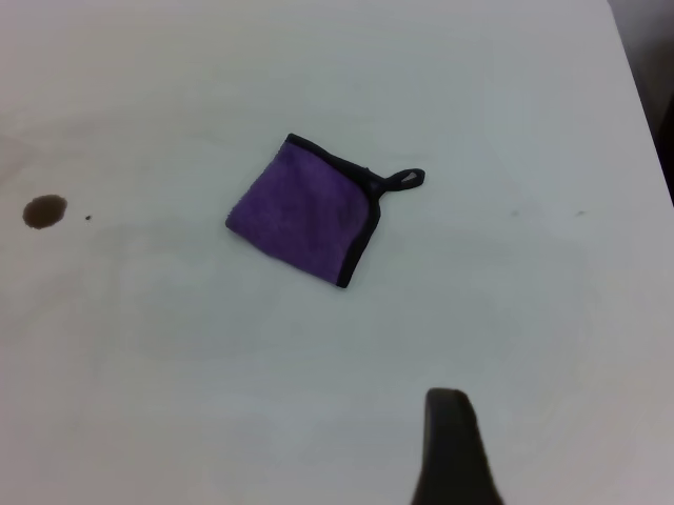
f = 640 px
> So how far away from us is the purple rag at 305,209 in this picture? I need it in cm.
55.2
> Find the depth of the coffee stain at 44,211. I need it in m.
0.555
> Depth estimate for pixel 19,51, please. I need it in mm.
653
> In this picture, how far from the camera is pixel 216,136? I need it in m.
0.605
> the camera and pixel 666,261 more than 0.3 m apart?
Yes.
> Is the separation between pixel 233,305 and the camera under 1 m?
Yes.
